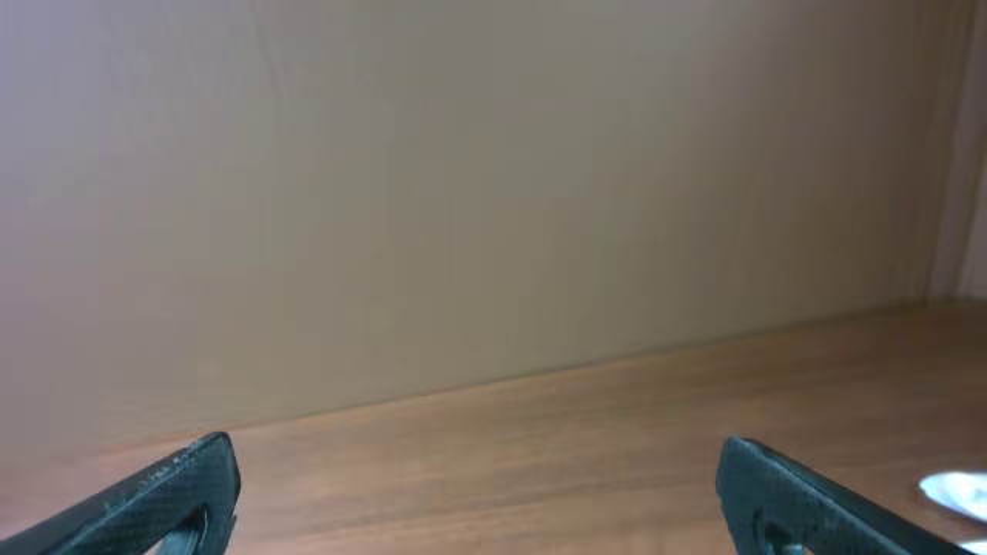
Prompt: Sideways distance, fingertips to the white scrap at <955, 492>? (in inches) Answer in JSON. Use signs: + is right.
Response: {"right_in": 13.2}

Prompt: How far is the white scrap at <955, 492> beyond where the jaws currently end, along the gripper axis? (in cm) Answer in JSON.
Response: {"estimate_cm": 19.2}

